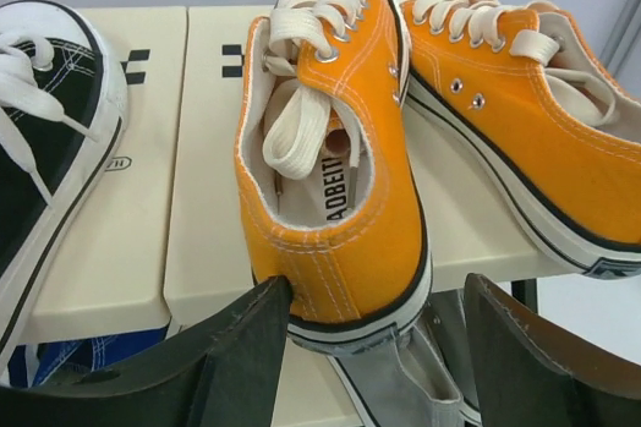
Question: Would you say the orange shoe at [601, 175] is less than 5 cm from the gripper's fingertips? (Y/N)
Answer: N

